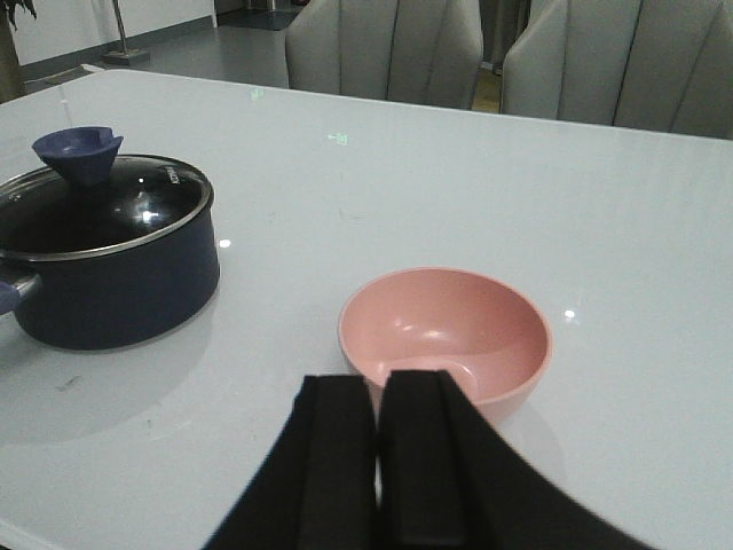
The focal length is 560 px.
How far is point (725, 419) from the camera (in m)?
0.365
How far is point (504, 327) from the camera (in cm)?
39.4
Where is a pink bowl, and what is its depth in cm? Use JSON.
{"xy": [456, 321], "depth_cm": 41.3}
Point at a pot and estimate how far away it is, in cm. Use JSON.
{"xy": [108, 262], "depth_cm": 37.9}
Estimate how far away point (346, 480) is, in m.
0.083
